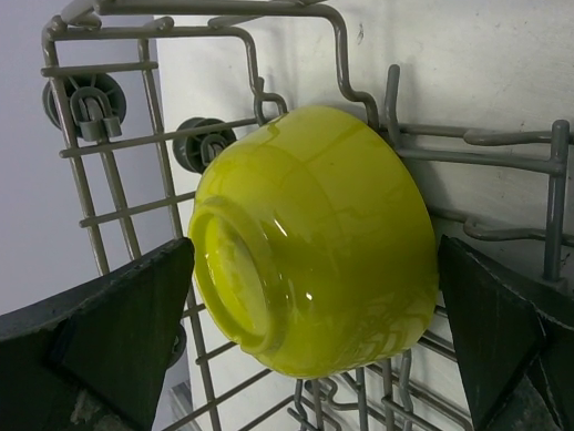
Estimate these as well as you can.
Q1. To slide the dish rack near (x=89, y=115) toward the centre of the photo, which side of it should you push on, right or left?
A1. left

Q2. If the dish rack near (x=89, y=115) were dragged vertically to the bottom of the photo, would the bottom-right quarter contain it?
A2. no

